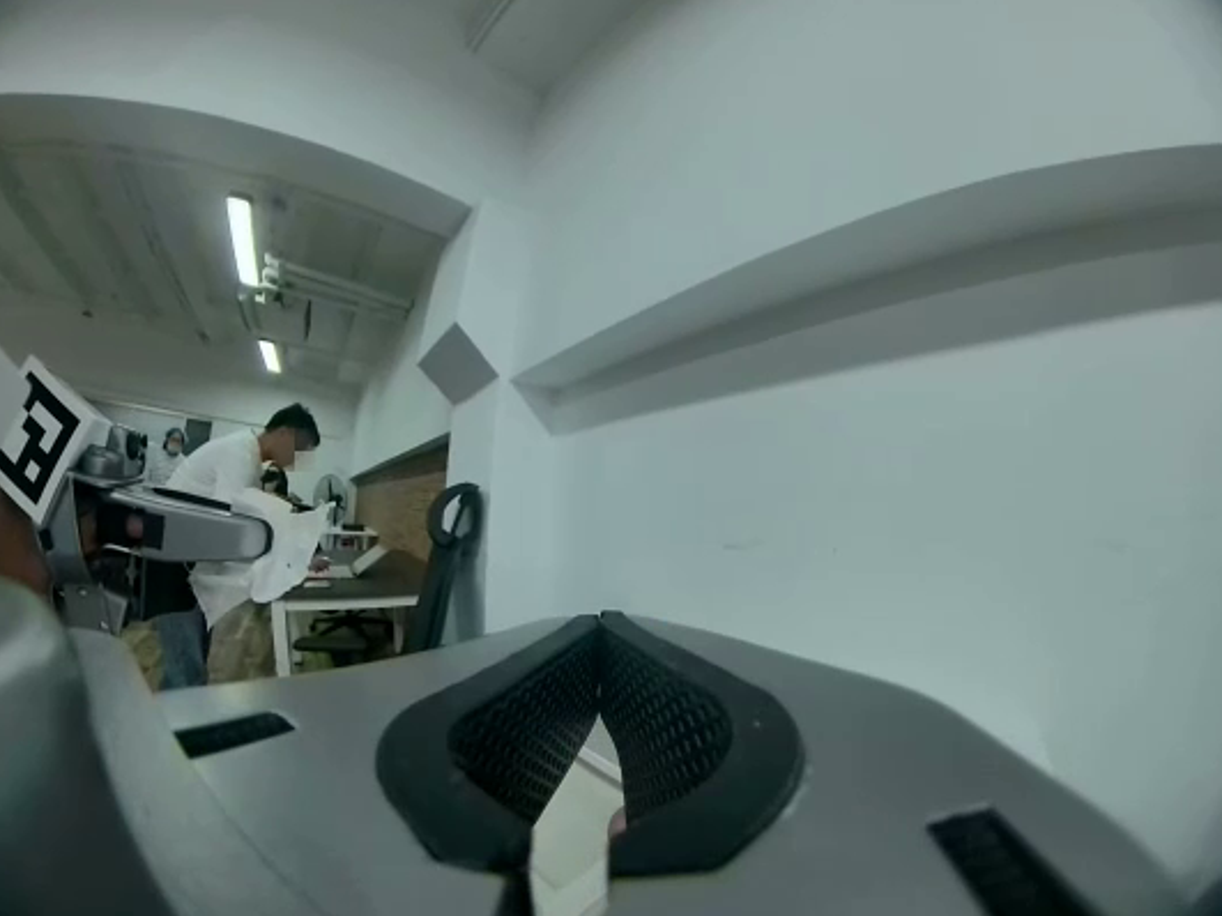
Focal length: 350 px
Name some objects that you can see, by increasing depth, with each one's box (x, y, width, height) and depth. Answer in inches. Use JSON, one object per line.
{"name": "black office chair", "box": [292, 483, 191, 184], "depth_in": 34.2}
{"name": "white table", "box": [272, 552, 151, 125], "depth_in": 51.8}

